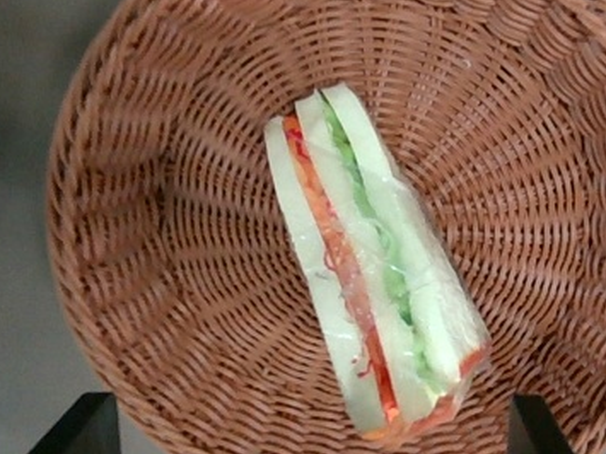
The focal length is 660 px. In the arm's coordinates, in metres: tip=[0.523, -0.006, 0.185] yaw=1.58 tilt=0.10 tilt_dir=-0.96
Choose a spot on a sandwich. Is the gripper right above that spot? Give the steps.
Sandwich: pixel (369, 267)
Where the gripper would land: (354, 277)
Gap right in the picture ~ 0.006 m
Gap up in the picture ~ 0.003 m
Picture right, in the arm's axes = (cos(yaw), sin(yaw)) = (cos(1.58), sin(1.58)) = (-0.009, 1.000)
Picture up, in the arm's axes = (-sin(yaw), cos(yaw)) = (-1.000, -0.009)
Move = gap right * picture right + gap up * picture up = 0.006 * (-0.009, 1.000) + 0.003 * (-1.000, -0.009) = (-0.003, 0.006) m
Target = tip + move = (0.523, -0.006) + (-0.003, 0.006) = (0.520, 0.000) m
Length of the move = sqrt((-0.003)**2 + 0.006**2) = 0.007 m
Lined up (within 0.02 m)? 0.007 < 0.02, so yes
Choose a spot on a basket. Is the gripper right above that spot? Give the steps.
Basket: pixel (176, 115)
Where the gripper would land: (354, 277)
Gap right in the picture ~ -0.096 m
Gap up in the picture ~ 0.053 m
Picture right, in the arm's axes = (cos(yaw), sin(yaw)) = (cos(1.58), sin(1.58)) = (-0.009, 1.000)
Picture up, in the arm's axes = (-sin(yaw), cos(yaw)) = (-1.000, -0.009)
Move = gap right * picture right + gap up * picture up = -0.096 * (-0.009, 1.000) + 0.053 * (-1.000, -0.009) = (-0.052, -0.096) m
Target = tip + move = (0.523, -0.006) + (-0.052, -0.096) = (0.471, -0.102) m
Length of the move = sqrt((-0.052)**2 + (-0.096)**2) = 0.109 m
Lined up (within 0.02 m)? 0.109 >= 0.02, so no
